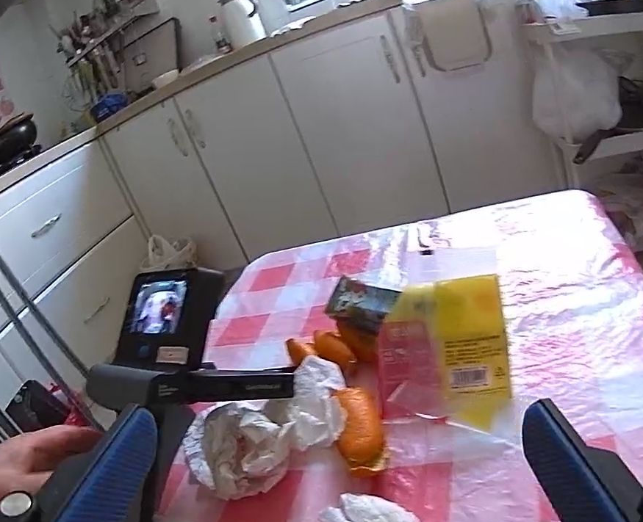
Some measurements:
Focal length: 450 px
### Which of the carton at pixel (x=362, y=299) and the whole table at pixel (x=583, y=349) is at the front, depth-wise? Tell me briefly.
The whole table, it seems.

### How far is the spot at pixel (x=56, y=4) from where the picture was taken in centimetres? Roughly is fine. Tell me briefly.
Somewhere near 170 cm.

### Kindly provide the distance between the peels at pixel (x=333, y=349) and the carton at pixel (x=362, y=299). In centimetres, please. Roughly is fine. Tell me briefly.
approx 5 cm

### What's the camera's distance to the peels at pixel (x=333, y=349) in centimetres? Roughly is fine. Answer in a sentence.
It's 40 cm away.

### Tell me the distance between the camera and the crumpled paper at pixel (x=241, y=448). In centimetres, please. Roughly is fine. Answer in a sentence.
I'd estimate 31 cm.

### Of the two, the spot at pixel (x=562, y=345) and the spot at pixel (x=189, y=180), which one is farther back? Answer in a sentence.
The spot at pixel (x=189, y=180) is farther.

### distance from the crumpled paper at pixel (x=241, y=448) to the whole table at pixel (x=583, y=349) in centimetres? Roughly is fine. Tell me briefly.
Around 27 cm, point to point.

### Depth of the spot at pixel (x=106, y=57) from the viewer in centimetres? Roughly is fine. Tell me briefly.
Around 175 cm.

